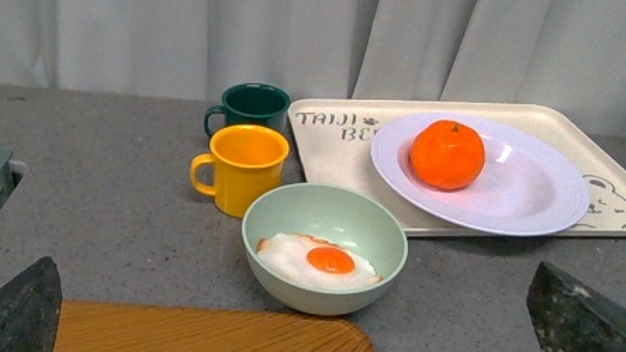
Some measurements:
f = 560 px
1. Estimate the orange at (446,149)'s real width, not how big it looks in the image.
7.5cm.
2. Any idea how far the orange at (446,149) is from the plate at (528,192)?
12.0cm.
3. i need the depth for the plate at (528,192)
62.0cm.
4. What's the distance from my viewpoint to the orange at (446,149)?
58.3cm.
